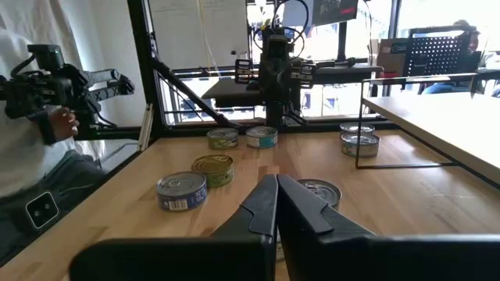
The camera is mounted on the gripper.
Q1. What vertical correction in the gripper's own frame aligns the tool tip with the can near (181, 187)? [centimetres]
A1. Move the gripper 16.6 centimetres down.

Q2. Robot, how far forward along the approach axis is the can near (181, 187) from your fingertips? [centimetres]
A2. Roughly 27.3 centimetres.

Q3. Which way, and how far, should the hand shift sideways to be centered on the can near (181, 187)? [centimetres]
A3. Just about 13.4 centimetres left.

